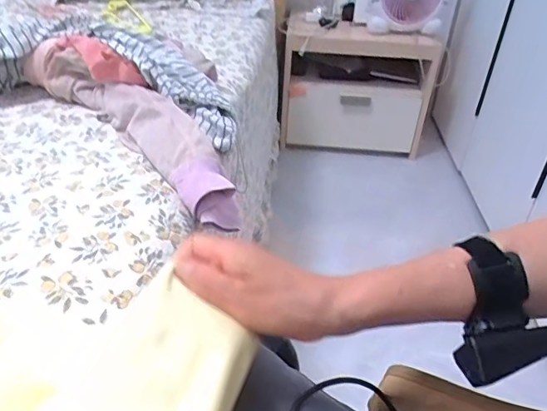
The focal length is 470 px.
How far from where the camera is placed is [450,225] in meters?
1.484

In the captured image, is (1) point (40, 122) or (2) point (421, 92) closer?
(1) point (40, 122)

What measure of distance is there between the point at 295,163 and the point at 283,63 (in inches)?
12.49

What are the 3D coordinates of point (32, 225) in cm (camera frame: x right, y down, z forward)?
(-24.0, 1.9, 47.1)

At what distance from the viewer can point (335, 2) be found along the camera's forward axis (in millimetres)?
1342

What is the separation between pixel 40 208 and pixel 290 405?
1.089 ft

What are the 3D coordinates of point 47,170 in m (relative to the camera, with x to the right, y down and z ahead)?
(-0.266, -0.042, 0.558)

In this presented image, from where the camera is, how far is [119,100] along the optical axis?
0.625 m

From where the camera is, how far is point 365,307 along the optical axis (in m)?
0.319

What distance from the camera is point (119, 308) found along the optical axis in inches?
15.80

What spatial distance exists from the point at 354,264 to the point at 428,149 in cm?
49.4

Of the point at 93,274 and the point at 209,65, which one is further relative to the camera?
the point at 209,65

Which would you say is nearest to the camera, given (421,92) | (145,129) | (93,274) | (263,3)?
(93,274)

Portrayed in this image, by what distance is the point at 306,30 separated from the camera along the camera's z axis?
1.374m

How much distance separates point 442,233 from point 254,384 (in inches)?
48.71

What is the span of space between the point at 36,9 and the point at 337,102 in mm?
826

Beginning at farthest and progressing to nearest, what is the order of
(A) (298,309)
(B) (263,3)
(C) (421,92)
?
(C) (421,92) > (B) (263,3) > (A) (298,309)

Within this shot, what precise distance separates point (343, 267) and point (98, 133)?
101.9cm

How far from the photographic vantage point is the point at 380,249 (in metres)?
1.497

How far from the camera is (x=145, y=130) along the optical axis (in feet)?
1.941

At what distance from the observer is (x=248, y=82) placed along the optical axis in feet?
2.861

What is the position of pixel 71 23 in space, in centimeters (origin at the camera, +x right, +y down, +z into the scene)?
(-31.9, -28.6, 74.6)

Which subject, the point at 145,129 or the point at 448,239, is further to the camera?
the point at 448,239
